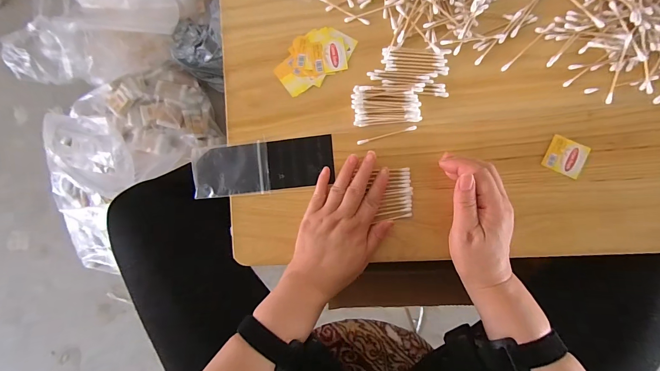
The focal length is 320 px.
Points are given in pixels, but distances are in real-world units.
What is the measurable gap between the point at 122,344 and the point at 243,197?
0.915 metres

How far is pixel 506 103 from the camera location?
0.379 meters

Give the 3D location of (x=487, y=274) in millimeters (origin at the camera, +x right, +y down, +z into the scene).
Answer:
(154, 87, 312)

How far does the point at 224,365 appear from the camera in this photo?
304mm

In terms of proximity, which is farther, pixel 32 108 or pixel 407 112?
pixel 32 108

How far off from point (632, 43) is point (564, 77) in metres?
0.073

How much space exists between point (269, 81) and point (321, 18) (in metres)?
0.100

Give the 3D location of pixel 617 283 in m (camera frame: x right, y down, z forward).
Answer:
(0.366, 0.125, 0.407)

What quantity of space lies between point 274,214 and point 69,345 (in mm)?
1019

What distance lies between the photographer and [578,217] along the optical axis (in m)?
0.375

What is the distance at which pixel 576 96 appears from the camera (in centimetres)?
36.8

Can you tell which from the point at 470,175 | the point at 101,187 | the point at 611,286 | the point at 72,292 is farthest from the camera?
the point at 72,292

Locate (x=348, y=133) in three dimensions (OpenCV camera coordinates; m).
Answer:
(0.022, -0.064, 0.395)

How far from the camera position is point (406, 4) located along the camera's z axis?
0.377m

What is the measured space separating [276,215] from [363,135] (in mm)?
148

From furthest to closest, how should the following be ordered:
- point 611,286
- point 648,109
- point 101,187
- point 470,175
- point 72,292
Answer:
point 72,292 > point 101,187 > point 611,286 > point 648,109 > point 470,175

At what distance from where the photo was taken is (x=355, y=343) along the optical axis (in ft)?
1.556

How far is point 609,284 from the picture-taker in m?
0.412

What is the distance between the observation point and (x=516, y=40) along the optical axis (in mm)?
373

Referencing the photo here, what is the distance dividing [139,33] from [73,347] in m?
0.962

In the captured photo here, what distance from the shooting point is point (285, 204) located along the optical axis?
40.3cm

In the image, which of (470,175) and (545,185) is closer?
(470,175)

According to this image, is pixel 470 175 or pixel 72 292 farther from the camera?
pixel 72 292
